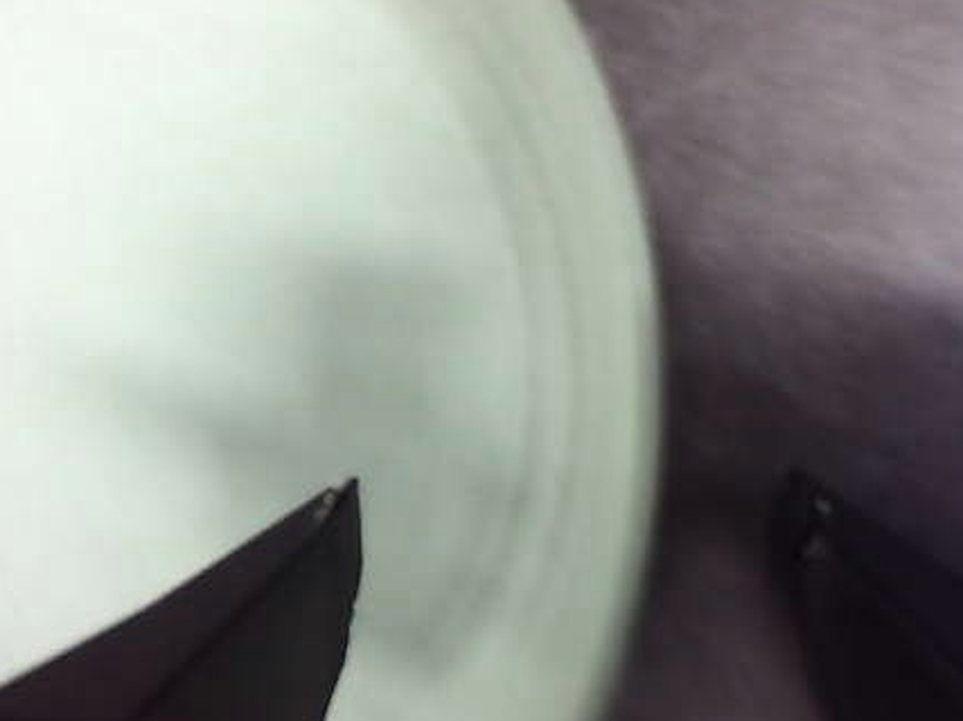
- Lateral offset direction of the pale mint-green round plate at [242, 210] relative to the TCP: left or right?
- left
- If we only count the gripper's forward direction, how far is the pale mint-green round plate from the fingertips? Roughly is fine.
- 60 millimetres
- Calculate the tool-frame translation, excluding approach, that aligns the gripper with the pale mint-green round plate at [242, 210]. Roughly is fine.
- left 56 millimetres, up 26 millimetres
